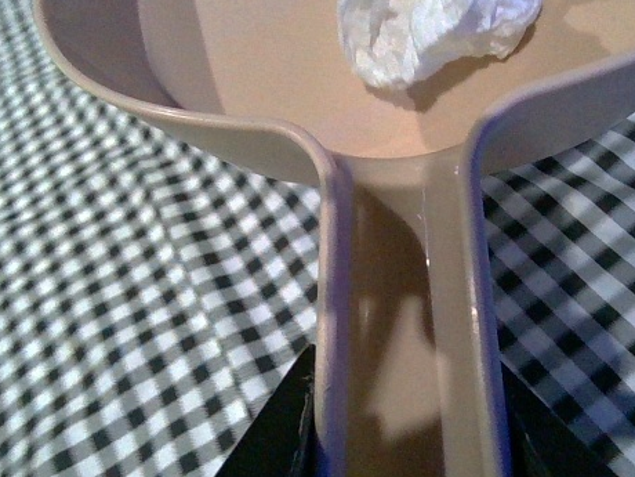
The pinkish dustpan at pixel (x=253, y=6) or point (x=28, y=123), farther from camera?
point (x=28, y=123)
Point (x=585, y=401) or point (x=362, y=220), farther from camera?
point (x=585, y=401)
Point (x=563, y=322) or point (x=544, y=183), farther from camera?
point (x=544, y=183)
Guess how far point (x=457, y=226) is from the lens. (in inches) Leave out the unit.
3.6
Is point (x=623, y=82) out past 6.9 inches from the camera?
no
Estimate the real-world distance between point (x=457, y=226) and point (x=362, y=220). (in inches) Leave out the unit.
0.9
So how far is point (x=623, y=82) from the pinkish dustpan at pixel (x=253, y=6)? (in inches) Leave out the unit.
5.5
